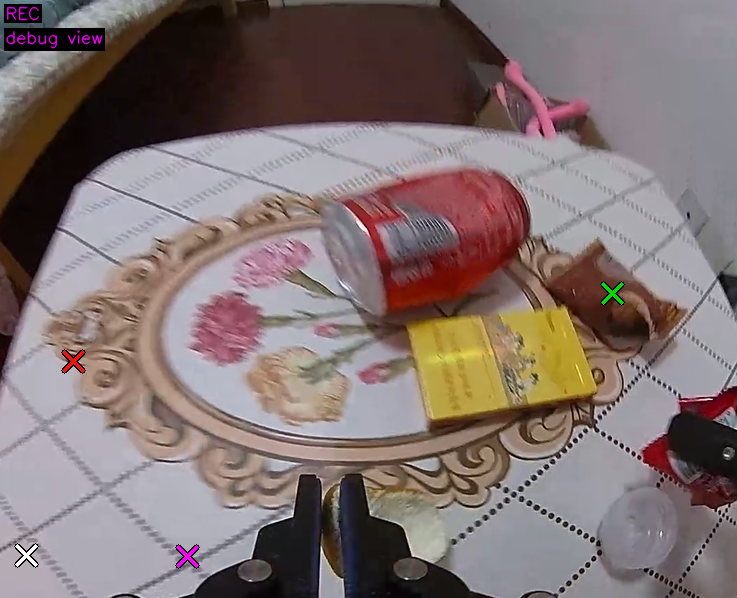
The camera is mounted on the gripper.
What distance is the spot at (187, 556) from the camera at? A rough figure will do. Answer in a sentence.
Its depth is about 6 inches.
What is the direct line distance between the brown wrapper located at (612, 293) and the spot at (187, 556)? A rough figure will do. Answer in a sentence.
I'd say 10 inches.
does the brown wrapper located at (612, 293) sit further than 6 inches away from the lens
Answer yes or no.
yes
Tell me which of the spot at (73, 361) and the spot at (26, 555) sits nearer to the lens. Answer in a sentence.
Pretty sure it's the spot at (26, 555).
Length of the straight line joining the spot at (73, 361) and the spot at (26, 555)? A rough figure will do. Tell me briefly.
Around 5 inches.
